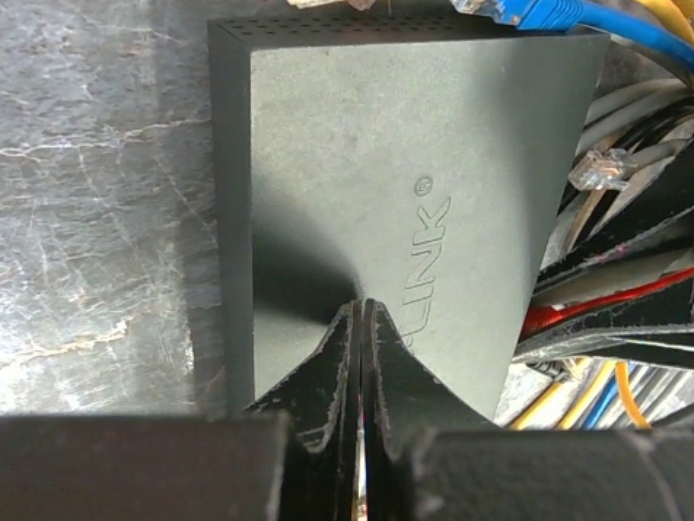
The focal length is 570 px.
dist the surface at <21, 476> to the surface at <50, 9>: 11cm
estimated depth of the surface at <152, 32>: 12cm
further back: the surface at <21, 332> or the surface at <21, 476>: the surface at <21, 332>
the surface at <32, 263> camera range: 14cm
